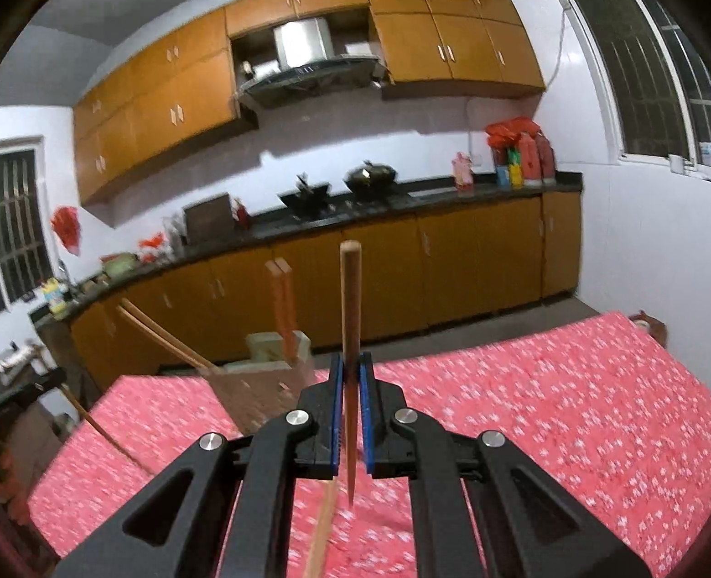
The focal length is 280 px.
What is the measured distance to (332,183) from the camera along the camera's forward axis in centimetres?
183.8

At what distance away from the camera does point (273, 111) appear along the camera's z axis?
164.4 centimetres

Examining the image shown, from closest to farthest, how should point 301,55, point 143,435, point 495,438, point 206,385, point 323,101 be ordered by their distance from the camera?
point 495,438
point 143,435
point 206,385
point 301,55
point 323,101

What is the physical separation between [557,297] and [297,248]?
178.5 centimetres

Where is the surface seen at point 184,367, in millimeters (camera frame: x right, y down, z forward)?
(-1236, 568, 1710)

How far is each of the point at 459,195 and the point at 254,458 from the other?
1.592 metres

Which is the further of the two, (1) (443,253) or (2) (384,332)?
(2) (384,332)

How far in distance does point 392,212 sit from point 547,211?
3.148 ft

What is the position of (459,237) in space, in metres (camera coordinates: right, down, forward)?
(0.555, -0.274, 1.416)

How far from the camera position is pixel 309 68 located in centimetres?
118.3

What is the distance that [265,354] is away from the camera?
342mm

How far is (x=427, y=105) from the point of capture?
164.7 centimetres

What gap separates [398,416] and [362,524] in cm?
24.6

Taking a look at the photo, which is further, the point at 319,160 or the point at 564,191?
the point at 319,160

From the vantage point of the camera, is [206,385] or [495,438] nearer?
[495,438]

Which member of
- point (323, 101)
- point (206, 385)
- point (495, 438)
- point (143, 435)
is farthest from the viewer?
point (323, 101)

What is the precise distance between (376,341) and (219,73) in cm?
195.8

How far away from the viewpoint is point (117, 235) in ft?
6.188

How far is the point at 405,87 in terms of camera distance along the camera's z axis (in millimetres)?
1404

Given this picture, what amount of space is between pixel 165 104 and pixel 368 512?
7.085 feet

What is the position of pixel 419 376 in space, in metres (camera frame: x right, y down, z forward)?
(0.103, 0.141, 0.429)

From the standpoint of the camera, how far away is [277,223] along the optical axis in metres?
1.654

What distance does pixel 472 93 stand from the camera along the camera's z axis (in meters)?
1.528
